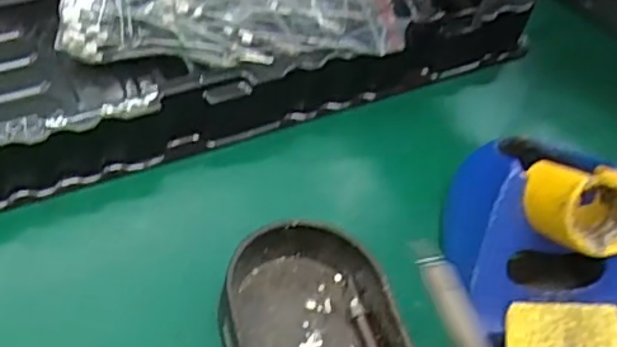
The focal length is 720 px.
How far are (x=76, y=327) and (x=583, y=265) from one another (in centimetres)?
25.0

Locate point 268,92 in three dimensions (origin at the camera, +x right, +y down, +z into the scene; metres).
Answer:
(-0.023, -0.046, 0.404)

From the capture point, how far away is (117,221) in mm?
374

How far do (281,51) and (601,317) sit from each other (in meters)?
0.222

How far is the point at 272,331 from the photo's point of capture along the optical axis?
0.335 m

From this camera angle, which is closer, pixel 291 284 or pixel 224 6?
pixel 291 284

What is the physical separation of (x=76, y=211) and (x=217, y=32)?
147 millimetres

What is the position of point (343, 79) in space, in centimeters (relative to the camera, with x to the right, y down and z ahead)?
(2.0, -5.5, 42.9)

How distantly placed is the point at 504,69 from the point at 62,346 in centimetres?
34.3

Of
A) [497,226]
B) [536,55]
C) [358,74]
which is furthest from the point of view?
[536,55]

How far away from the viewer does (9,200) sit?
35.9cm

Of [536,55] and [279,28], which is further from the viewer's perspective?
[536,55]

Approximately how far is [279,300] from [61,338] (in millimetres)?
104

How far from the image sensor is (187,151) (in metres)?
0.406

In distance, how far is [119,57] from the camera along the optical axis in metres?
0.418

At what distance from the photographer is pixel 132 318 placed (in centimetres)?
34.3

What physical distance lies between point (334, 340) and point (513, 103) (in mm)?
247

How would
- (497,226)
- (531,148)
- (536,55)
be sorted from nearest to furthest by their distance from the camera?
1. (497,226)
2. (531,148)
3. (536,55)

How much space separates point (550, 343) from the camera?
0.340m

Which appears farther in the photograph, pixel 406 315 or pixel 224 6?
pixel 224 6

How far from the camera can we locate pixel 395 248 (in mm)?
402

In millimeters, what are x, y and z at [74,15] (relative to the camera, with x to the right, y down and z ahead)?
(-137, -92, 409)

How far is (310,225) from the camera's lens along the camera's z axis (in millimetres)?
348
